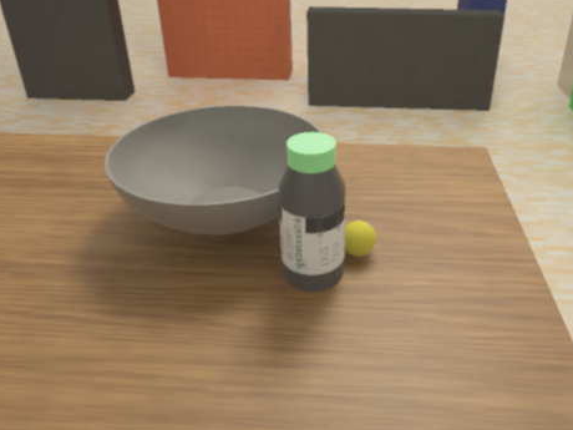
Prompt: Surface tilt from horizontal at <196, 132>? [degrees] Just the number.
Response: 60

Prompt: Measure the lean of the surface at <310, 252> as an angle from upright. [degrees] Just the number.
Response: 0

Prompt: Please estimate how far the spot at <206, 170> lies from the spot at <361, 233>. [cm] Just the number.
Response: 17

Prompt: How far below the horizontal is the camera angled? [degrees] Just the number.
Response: 34

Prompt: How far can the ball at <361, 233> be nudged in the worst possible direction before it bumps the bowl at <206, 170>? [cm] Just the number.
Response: 4

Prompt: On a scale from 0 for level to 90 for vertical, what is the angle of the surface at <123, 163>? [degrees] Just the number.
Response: 65

